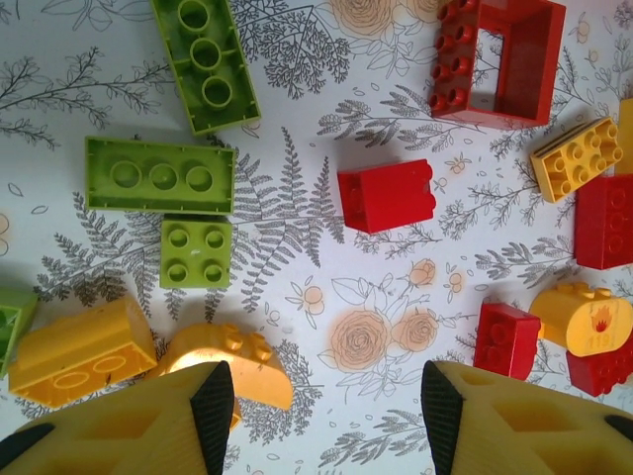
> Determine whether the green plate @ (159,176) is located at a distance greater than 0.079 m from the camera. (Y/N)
Y
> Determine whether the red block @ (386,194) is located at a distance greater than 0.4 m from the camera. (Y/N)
N
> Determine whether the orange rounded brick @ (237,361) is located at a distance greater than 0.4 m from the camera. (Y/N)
N
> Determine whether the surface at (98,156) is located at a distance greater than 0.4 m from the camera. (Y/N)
N
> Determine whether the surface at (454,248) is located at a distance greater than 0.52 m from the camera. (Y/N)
N
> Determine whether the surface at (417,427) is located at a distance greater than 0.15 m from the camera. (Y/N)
Y
